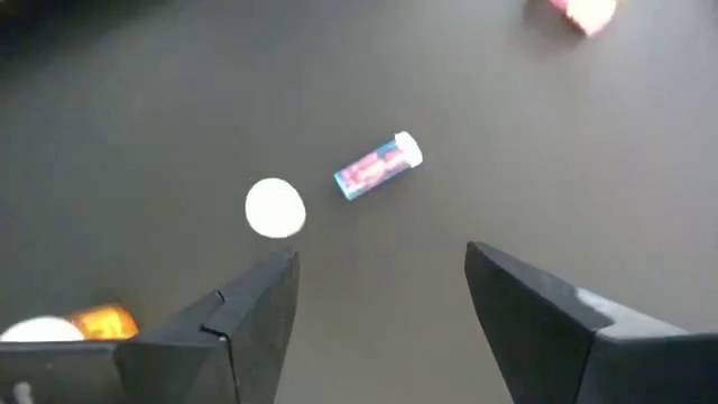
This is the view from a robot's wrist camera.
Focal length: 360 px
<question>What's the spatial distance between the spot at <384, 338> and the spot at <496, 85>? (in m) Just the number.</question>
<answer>0.221</answer>
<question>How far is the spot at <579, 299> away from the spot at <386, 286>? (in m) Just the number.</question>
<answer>0.214</answer>
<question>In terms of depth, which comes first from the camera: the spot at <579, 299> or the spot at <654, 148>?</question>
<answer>spot at <579, 299></answer>
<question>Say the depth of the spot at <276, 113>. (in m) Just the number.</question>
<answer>0.285</answer>
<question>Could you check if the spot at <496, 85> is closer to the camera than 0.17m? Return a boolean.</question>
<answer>False</answer>
